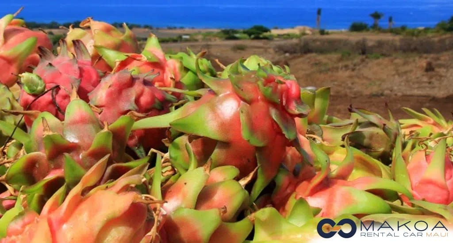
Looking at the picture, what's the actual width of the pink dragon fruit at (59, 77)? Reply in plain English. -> Best guess: 84 mm.
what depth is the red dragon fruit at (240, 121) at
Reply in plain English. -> Around 726 mm.
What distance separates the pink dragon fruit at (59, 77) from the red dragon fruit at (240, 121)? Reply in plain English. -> It comes to 213 mm.
